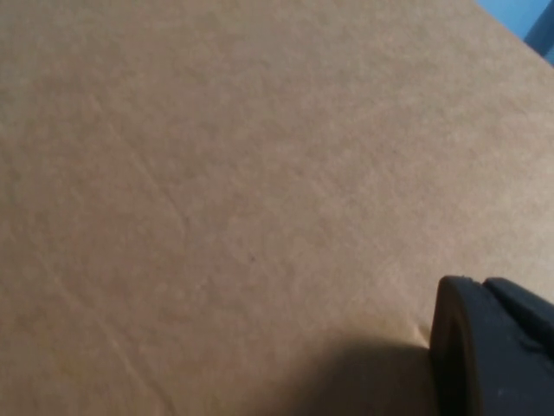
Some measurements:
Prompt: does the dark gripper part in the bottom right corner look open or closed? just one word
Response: closed

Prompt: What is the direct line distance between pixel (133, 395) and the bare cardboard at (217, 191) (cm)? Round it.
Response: Close to 8 cm.

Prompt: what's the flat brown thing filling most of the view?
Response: a piece of cardboard

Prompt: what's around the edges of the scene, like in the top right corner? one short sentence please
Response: there's a blurry patch of blue in the top right corner with a darker bit beside it.

